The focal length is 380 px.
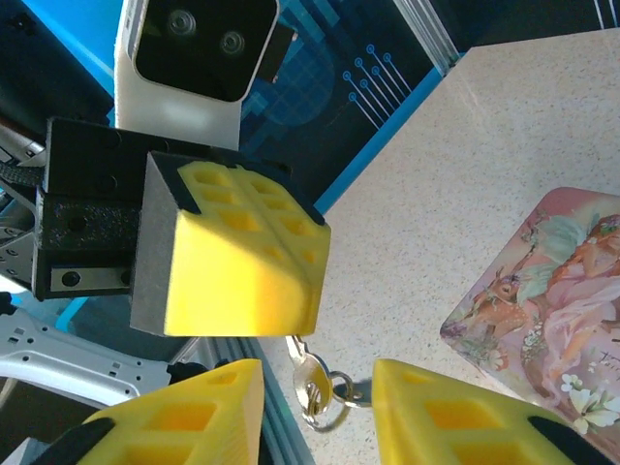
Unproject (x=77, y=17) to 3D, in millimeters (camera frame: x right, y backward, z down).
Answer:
(-356, -571, -333)

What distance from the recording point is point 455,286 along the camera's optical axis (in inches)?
17.99

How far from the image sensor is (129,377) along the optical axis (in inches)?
17.47

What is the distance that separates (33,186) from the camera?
0.20m

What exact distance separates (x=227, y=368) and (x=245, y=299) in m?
0.02

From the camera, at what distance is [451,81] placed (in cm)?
73.9

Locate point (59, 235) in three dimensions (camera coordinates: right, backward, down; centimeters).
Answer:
(-8.5, -12.7, 0.0)

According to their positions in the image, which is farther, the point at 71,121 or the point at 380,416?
the point at 71,121

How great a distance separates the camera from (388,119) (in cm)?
84.0

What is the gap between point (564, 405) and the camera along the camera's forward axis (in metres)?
0.24

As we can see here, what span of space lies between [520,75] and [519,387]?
537 millimetres

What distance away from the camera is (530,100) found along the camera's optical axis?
0.56 meters

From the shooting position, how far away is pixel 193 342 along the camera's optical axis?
0.81 m

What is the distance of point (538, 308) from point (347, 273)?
0.34 metres

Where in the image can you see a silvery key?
(312, 383)

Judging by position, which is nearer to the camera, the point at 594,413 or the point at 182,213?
the point at 182,213

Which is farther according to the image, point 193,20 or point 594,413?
point 594,413
